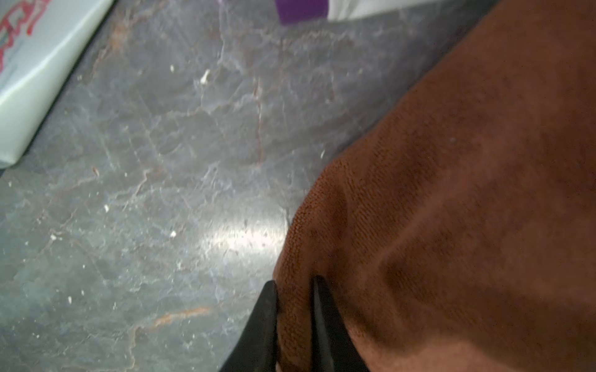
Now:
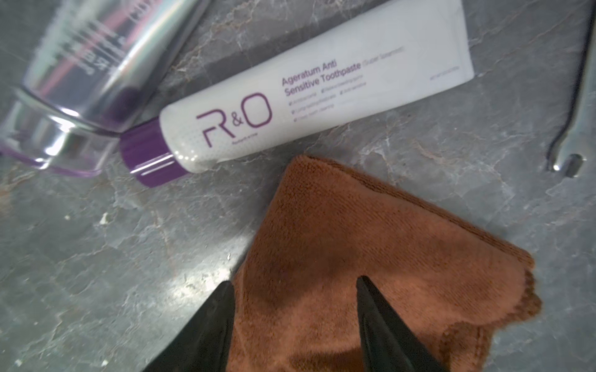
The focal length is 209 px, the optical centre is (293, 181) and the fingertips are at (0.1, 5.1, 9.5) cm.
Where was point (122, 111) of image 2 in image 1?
out of view
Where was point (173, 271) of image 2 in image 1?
[259, 155]
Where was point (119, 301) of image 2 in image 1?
[199, 173]
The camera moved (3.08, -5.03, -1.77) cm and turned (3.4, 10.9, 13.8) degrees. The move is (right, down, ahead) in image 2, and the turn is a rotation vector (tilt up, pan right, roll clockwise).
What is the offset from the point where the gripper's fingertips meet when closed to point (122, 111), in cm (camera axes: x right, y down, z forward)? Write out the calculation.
Same point in image 1: out of view, so can't triangulate
Depth ~ 9.4 cm
Right of the camera = (x - centre x) * depth / focal length = (122 - 293) * 9.4 / 209 = -7.7 cm
Down from the camera = (y - centre y) * depth / focal length = (111 - 181) * 9.4 / 209 = -3.1 cm
Offset = (right, down, depth) - fingertips = (-7.7, -3.1, 9.4) - (0.1, 5.1, 9.5) = (-7.8, -8.2, -0.1) cm
Between the fingers? no
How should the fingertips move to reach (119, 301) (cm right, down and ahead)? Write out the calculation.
Same point in image 1: (199, 173)
Lens distortion: small, but non-square pixels can throw off triangulation
Depth ~ 12.9 cm
Right of the camera ~ -10.8 cm
Down from the camera ~ 6.9 cm
Offset = (right, down, depth) - fingertips = (-10.8, 6.9, 12.9) - (0.1, 5.1, 9.5) = (-10.9, 1.8, 3.4) cm
Between the fingers? no
